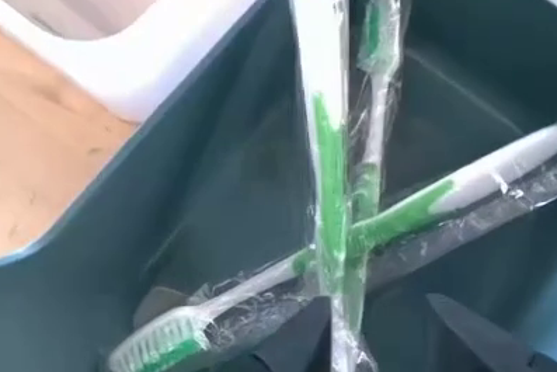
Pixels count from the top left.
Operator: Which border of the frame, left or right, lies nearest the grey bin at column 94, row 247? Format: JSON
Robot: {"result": "left"}
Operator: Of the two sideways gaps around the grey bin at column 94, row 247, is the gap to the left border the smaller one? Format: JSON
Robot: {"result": "yes"}
